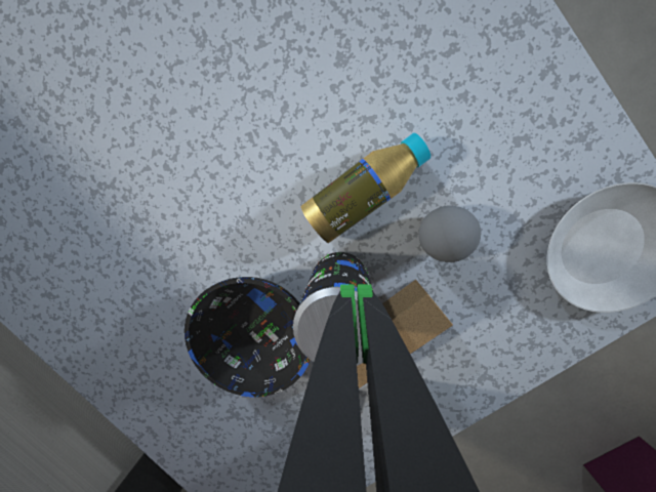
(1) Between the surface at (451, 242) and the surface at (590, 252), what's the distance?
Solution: About 178 millimeters
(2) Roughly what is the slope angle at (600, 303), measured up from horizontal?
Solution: About 35°
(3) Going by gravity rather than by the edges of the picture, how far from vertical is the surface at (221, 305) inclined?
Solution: About 46°
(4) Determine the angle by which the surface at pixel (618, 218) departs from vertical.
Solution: About 90°
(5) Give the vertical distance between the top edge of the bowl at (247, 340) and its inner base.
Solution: About 45 millimeters
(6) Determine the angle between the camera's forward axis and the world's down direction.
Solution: About 12°
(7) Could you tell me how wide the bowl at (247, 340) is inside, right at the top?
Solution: About 130 millimeters
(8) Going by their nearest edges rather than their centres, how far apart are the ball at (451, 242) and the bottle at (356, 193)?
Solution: About 36 millimeters
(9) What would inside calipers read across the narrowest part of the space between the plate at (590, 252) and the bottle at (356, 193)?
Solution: About 147 millimeters
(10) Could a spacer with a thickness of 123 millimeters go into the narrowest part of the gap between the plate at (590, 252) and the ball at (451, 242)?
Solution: No
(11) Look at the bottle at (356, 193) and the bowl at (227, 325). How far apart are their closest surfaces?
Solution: About 66 millimeters
